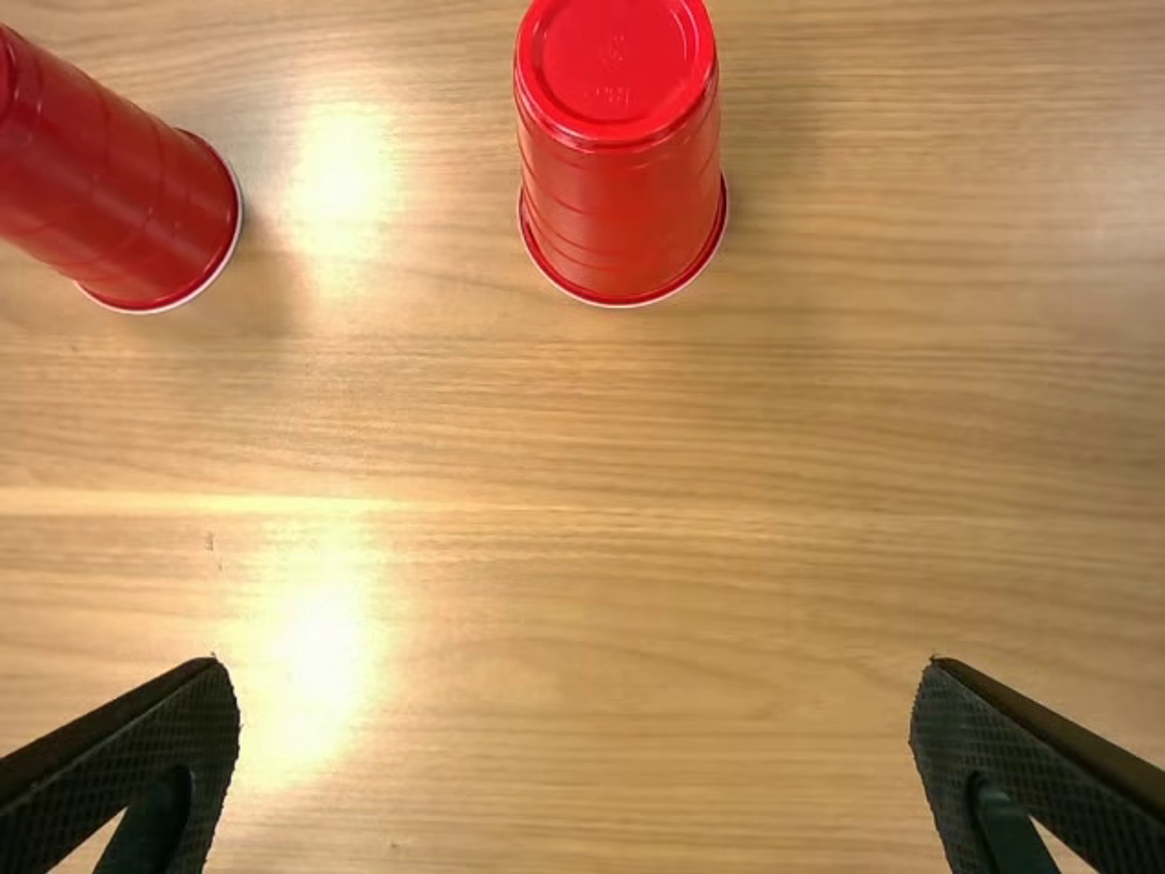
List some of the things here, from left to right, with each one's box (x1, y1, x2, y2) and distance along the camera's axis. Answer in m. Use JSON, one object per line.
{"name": "red plastic cup", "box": [0, 25, 242, 313], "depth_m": 0.293}
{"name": "red plastic cup", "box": [515, 0, 726, 306], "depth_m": 0.241}

